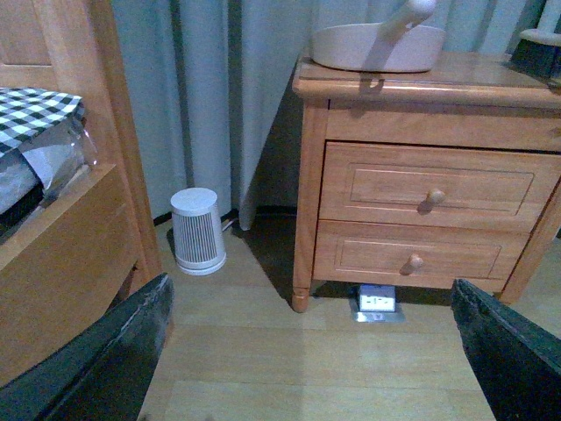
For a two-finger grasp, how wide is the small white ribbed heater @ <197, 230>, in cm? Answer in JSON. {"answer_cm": 11.6}
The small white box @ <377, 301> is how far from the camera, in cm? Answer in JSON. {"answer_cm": 76.9}
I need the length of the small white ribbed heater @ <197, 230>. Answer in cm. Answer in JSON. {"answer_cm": 21.4}
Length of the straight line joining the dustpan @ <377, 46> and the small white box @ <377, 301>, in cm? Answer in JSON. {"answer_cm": 51.2}
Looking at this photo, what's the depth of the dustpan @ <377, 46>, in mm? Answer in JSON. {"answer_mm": 523}
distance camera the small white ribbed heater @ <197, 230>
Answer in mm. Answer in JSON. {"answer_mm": 812}
